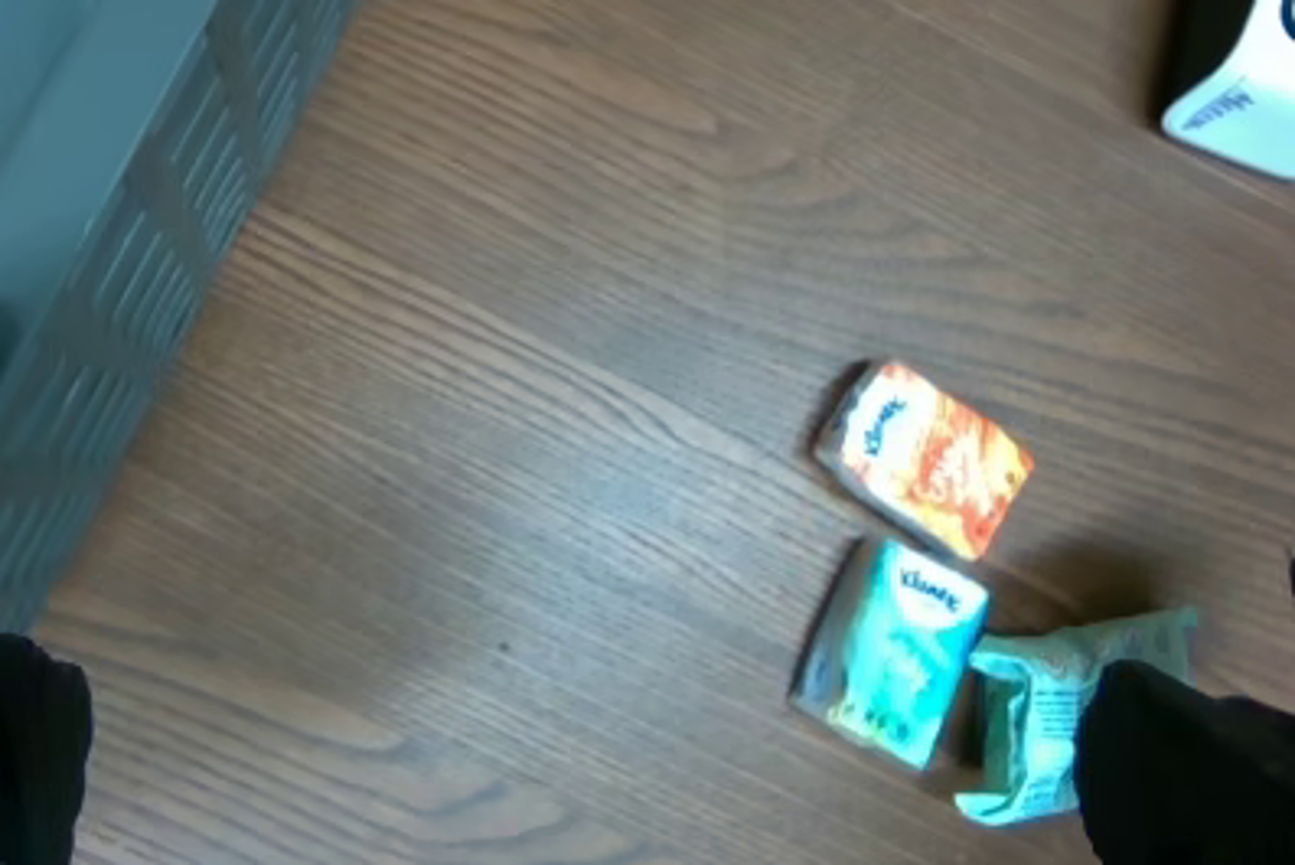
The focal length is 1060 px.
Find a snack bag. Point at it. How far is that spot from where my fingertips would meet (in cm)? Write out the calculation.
Where the fingertips would meet: at (565, 705), depth ≈ 9.5 cm
Snack bag: at (931, 461), depth ≈ 42.2 cm
Ahead = object depth - fingertip depth = 42.2 - 9.5 = 32.7 cm
Right of the fingertips ≈ 14.2 cm
Down from the fingertips ≈ 1.9 cm
Straight-line distance = √(ahead² + right² + down²) = √(32.7² + 14.2² + 1.9²) = 35.7 cm
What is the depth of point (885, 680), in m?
0.406
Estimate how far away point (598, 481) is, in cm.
42.9
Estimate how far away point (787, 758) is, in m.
0.424
